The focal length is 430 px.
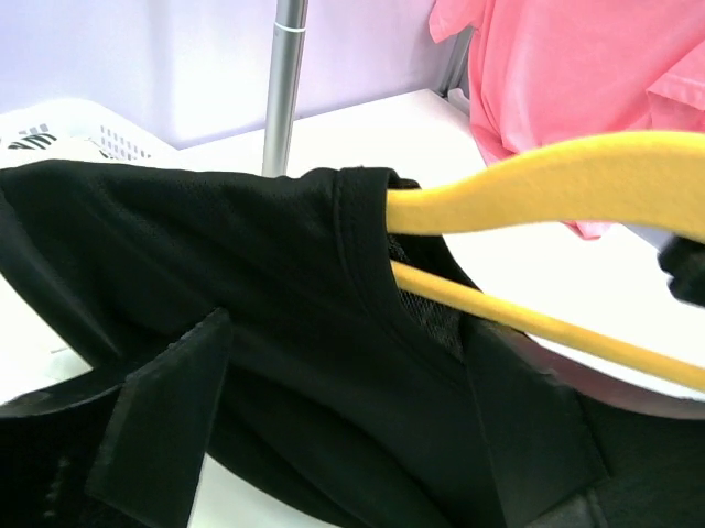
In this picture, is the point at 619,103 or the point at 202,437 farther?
the point at 619,103

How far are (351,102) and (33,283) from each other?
0.700m

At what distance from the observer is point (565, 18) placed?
1.889ft

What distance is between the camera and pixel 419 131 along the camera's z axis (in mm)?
747

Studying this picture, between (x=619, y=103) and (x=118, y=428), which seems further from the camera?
(x=619, y=103)

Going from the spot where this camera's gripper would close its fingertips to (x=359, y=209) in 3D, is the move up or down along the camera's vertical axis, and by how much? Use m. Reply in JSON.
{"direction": "up", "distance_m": 0.034}

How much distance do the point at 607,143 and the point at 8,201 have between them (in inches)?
6.65

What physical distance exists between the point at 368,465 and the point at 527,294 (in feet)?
1.369

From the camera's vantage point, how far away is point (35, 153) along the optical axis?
342 millimetres

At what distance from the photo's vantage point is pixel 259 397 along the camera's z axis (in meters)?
0.165

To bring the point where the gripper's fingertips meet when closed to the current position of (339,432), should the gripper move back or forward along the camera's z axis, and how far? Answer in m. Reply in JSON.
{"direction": "forward", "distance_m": 0.021}

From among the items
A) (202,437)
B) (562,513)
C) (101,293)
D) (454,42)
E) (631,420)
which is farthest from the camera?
(454,42)

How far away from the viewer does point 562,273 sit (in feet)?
1.872

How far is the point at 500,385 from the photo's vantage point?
11.4cm

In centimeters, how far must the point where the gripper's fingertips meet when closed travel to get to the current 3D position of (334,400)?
3.0

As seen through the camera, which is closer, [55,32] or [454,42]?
[55,32]

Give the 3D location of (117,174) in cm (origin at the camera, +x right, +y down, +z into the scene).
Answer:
(-7.0, -2.8, 12.5)

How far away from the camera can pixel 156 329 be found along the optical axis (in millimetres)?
153

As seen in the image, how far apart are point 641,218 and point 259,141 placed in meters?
0.616

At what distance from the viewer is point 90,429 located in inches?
2.73

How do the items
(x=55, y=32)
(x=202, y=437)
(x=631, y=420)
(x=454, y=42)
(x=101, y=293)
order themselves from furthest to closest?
1. (x=454, y=42)
2. (x=55, y=32)
3. (x=101, y=293)
4. (x=202, y=437)
5. (x=631, y=420)

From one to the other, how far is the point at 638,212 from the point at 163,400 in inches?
4.53

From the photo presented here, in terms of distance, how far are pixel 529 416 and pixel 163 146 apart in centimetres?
44.0

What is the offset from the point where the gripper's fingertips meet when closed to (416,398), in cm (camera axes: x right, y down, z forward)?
(2.4, 2.7, 0.2)

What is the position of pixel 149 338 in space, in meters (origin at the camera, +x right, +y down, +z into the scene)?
(-0.075, 0.026, 0.157)

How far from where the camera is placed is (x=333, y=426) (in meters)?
0.169

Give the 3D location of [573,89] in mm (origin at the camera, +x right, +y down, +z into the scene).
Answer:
(314, -256, 610)
